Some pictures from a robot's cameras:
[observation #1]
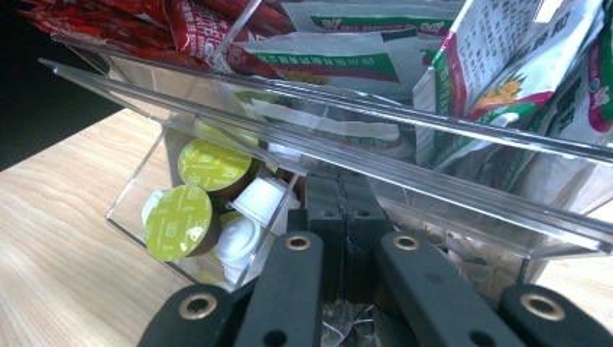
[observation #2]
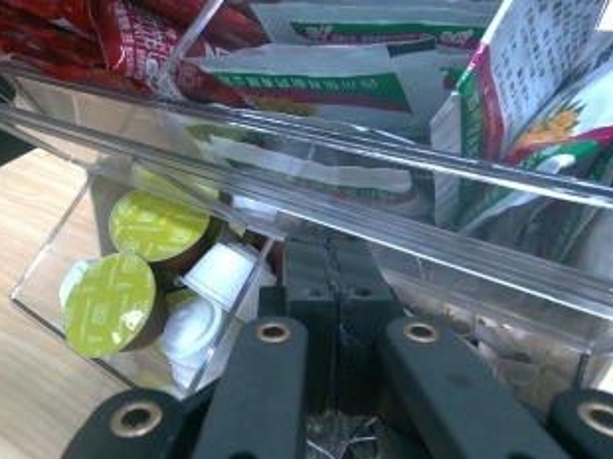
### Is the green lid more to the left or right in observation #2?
left

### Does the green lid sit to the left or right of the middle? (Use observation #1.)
left

